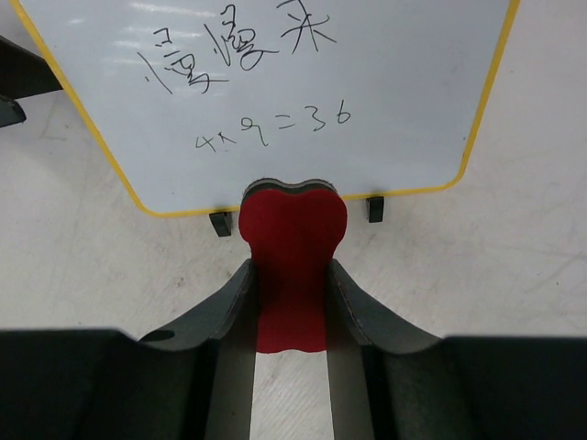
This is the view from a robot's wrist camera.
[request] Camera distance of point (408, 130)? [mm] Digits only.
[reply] 286
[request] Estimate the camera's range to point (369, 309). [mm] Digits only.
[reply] 91
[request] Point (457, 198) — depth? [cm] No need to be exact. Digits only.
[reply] 36
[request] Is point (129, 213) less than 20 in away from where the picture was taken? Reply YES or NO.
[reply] YES
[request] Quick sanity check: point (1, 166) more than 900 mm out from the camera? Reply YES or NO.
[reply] NO
